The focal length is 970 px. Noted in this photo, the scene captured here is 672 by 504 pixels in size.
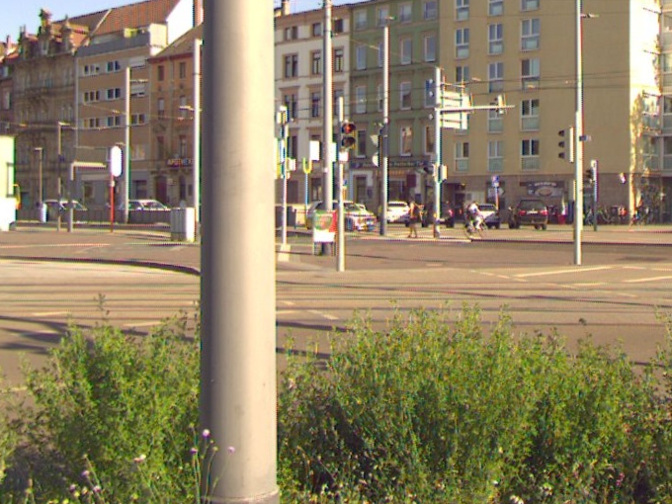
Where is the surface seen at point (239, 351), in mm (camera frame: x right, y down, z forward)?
(-911, 904, 9463)

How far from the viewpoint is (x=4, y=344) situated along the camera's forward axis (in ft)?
33.1

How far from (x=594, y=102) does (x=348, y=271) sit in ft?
158

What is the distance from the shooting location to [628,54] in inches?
2442

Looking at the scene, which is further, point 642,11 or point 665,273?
point 642,11

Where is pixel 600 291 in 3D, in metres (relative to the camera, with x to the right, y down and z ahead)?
(4.15, 0.58, 15.16)

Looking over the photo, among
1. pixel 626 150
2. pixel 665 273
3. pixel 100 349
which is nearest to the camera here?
pixel 100 349

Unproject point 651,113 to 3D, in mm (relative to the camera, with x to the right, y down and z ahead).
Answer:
(21603, -9102, 65111)

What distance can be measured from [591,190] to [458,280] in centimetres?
4893

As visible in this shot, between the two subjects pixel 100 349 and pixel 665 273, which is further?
pixel 665 273

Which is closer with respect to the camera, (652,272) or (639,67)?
(652,272)

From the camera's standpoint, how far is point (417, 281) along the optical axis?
17.1m

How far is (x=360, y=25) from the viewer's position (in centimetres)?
7727

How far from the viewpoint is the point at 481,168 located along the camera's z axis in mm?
69662

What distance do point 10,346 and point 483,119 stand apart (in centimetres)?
6216

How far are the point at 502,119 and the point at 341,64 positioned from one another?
1664 centimetres

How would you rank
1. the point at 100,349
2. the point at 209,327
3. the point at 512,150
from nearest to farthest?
the point at 100,349 → the point at 209,327 → the point at 512,150

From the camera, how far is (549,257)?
906 inches

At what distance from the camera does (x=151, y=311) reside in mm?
5269

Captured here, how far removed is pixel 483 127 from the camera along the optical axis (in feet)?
228

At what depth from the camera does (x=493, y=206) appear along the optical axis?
6768cm

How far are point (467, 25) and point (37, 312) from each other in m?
61.0

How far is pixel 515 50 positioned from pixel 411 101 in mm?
9876
